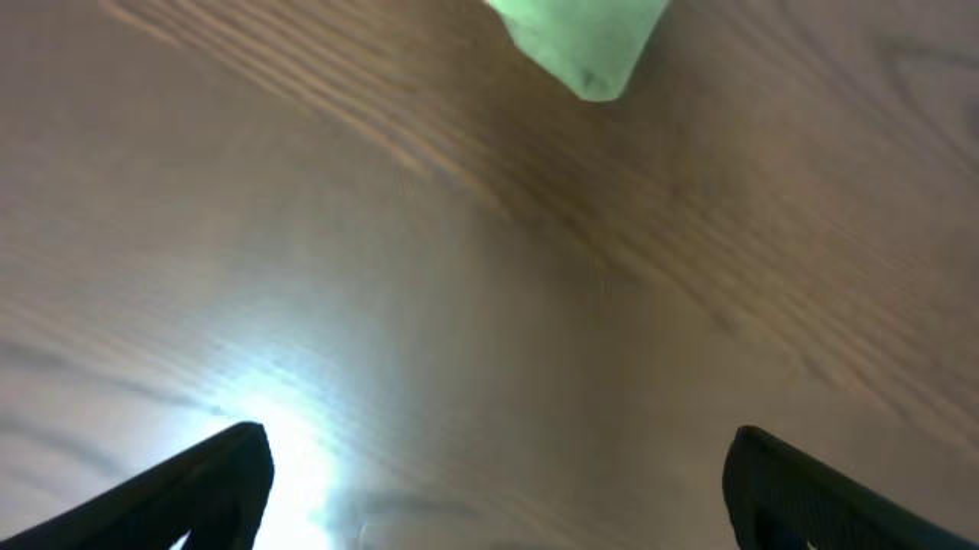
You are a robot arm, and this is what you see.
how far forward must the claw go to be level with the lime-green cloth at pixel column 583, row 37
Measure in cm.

29.7 centimetres

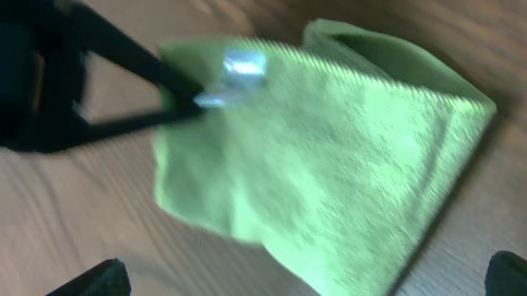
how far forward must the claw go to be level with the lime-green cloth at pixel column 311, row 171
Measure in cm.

11.7 centimetres

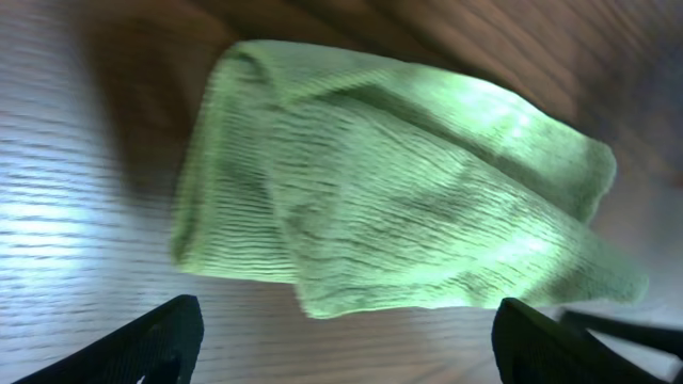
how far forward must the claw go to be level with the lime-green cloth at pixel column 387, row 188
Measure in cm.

6.2 centimetres

